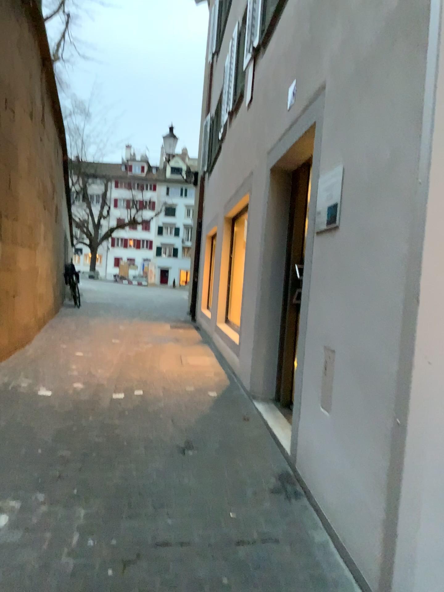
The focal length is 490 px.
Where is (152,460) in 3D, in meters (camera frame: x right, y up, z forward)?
(-0.41, -1.02, 2.96)

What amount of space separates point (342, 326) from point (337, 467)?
0.63 meters

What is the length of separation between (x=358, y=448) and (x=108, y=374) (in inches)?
125

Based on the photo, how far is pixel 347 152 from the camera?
2406mm

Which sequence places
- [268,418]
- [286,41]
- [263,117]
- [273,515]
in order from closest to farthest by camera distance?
[273,515], [268,418], [286,41], [263,117]

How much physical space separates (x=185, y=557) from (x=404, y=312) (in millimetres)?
1320

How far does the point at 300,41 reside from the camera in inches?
136

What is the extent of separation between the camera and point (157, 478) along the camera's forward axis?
2.72m

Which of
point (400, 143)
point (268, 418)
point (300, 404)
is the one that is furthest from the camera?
point (268, 418)

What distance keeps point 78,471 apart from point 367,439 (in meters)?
1.67

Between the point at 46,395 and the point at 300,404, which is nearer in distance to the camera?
the point at 300,404

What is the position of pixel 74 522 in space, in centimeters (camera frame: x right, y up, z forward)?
(-67, -107, 227)

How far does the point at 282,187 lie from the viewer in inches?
174

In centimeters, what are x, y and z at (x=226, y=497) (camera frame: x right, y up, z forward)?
(3, -107, 255)

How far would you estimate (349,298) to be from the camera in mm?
2240

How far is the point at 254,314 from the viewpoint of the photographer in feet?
14.7

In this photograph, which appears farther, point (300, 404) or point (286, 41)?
point (286, 41)

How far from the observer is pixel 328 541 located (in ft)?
7.17

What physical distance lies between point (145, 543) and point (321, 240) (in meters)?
1.70

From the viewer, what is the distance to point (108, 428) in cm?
349

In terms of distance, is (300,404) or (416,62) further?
(300,404)

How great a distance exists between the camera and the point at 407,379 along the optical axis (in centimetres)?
168

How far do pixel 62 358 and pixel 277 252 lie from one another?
7.83ft
